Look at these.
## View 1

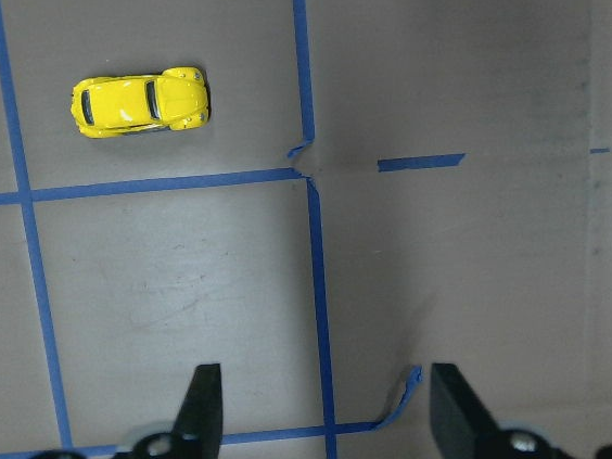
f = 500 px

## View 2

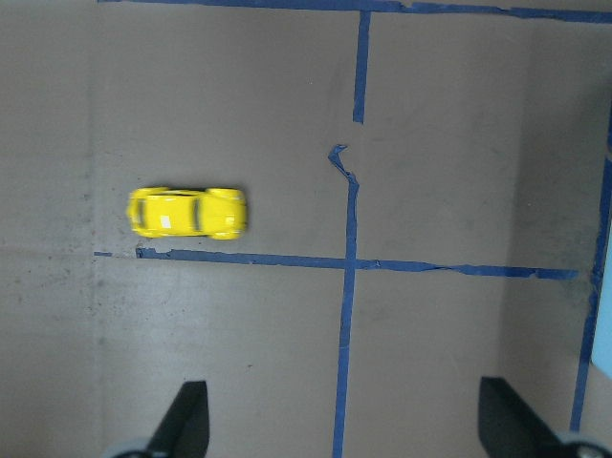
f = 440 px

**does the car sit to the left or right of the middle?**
left

